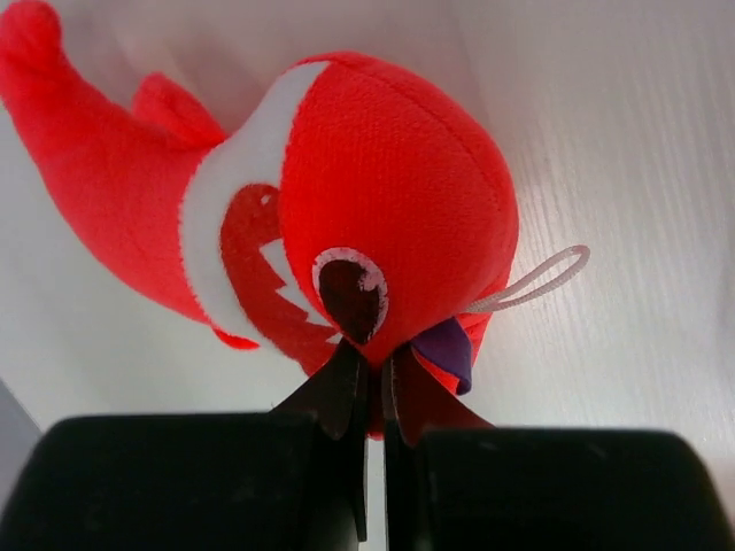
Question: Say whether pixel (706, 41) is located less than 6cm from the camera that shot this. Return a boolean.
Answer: False

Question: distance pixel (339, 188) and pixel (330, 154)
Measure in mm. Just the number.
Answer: 9

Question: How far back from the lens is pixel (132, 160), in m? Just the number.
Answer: 0.145

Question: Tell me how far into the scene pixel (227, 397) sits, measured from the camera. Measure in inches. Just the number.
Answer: 10.1

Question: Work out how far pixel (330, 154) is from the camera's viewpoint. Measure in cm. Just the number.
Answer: 10.7

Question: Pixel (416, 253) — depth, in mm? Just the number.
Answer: 108

